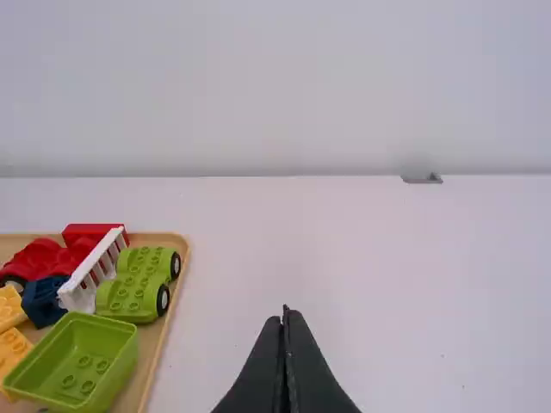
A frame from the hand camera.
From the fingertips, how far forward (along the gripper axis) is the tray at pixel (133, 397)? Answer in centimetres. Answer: 9.7 centimetres
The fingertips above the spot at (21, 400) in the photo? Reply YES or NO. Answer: YES
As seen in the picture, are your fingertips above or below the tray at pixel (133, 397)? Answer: above
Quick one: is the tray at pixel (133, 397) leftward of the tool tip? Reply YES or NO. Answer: YES
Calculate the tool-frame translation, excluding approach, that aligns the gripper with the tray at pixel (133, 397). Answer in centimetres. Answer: 11.6 centimetres left / 17.1 centimetres down
